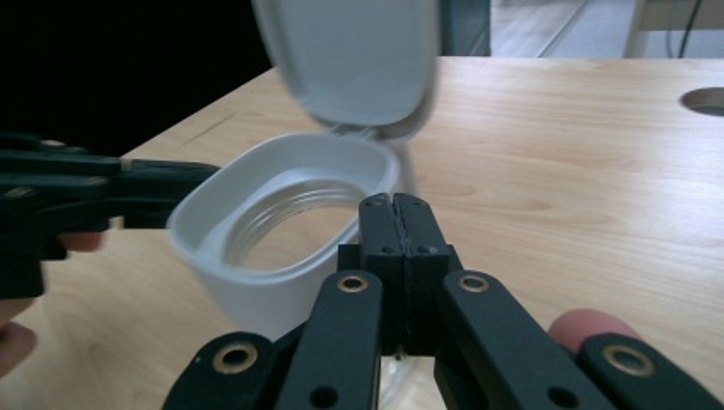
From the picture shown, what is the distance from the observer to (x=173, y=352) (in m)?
0.21

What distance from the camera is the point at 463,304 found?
2.57 inches

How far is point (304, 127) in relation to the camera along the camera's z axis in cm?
40.5

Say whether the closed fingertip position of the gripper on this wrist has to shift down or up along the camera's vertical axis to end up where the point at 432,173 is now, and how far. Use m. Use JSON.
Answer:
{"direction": "up", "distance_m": 0.031}

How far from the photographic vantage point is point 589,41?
6.390 feet

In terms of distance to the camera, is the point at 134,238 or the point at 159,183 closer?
the point at 159,183

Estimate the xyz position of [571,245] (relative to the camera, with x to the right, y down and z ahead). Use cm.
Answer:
(12.0, 2.3, 21.1)

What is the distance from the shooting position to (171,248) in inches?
11.35

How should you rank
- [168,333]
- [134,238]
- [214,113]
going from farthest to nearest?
[214,113], [134,238], [168,333]

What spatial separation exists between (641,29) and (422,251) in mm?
1478

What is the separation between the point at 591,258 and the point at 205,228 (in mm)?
198

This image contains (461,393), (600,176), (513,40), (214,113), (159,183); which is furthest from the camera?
(513,40)

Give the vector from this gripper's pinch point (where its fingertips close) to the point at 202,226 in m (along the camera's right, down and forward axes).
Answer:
(-0.078, 0.003, 0.048)

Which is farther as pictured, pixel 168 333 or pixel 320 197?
pixel 168 333

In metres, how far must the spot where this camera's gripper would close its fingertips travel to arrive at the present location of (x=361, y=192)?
0.07

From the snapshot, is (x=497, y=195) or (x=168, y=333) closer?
(x=168, y=333)

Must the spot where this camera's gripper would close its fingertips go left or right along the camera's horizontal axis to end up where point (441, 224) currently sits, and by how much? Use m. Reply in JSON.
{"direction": "right", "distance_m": 0.044}

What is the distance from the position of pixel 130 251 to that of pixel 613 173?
365 mm

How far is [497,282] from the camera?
0.237 feet

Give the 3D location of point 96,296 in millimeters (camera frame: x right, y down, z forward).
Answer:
(-190, 66, 265)

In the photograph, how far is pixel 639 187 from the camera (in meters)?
0.23

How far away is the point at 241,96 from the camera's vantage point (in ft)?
1.73

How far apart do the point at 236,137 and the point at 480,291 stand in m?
0.40

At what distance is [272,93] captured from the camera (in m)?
0.51

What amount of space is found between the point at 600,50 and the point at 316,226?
213.9 cm

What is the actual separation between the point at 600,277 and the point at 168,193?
216mm

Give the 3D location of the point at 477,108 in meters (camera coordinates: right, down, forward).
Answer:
(0.111, -0.092, 0.357)
